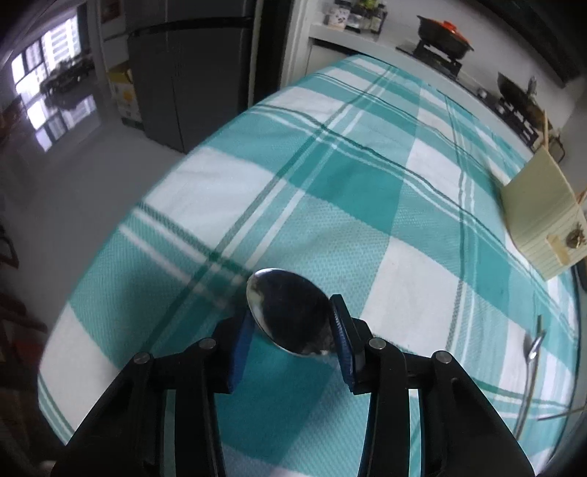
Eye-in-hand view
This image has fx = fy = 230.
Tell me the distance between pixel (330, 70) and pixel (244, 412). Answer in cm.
about 47.6 cm
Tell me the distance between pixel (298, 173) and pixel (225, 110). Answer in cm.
about 81.0 cm
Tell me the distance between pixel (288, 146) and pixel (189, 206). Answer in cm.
about 10.2 cm
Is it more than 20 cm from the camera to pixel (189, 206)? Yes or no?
no
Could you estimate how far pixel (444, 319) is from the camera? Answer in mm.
about 135 mm
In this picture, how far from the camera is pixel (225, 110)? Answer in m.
about 0.772 m
